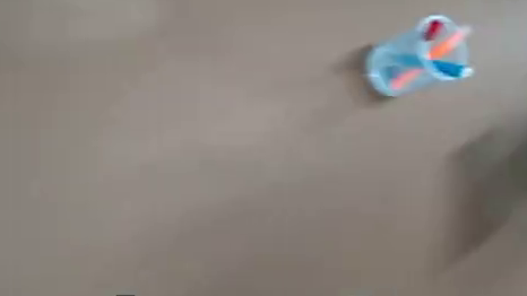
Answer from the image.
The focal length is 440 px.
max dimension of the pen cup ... 14.5 cm.
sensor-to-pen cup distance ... 60.1 cm.
